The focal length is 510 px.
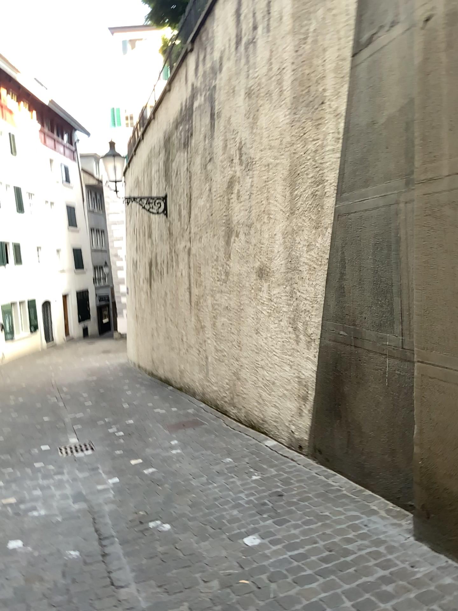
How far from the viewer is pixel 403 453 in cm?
303

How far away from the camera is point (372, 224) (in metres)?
3.11

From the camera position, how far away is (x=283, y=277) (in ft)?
15.1

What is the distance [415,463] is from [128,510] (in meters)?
2.05

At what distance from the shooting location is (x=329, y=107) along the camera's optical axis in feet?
12.1

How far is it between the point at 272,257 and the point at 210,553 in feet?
9.07

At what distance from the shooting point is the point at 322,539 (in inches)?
111

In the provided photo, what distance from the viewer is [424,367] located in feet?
8.47

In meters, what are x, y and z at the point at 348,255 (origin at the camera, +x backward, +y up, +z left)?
(-3.43, 0.29, -0.81)

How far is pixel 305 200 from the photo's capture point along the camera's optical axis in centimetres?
412

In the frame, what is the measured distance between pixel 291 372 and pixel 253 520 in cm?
158

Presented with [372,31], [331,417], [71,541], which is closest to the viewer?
[372,31]

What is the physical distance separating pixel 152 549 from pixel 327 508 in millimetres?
1102

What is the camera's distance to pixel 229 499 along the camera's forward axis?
3609 millimetres

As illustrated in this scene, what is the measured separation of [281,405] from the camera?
4.79 m

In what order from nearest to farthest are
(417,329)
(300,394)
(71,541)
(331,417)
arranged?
(417,329), (71,541), (331,417), (300,394)

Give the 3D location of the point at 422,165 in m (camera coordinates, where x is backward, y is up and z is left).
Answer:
(-2.49, 0.66, -0.95)

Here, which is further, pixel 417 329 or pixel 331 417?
pixel 331 417

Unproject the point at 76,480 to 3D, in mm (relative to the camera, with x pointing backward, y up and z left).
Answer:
(-4316, -1540, 1291)

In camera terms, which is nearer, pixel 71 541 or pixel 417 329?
pixel 417 329

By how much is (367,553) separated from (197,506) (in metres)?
1.34

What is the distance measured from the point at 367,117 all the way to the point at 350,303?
1195 millimetres
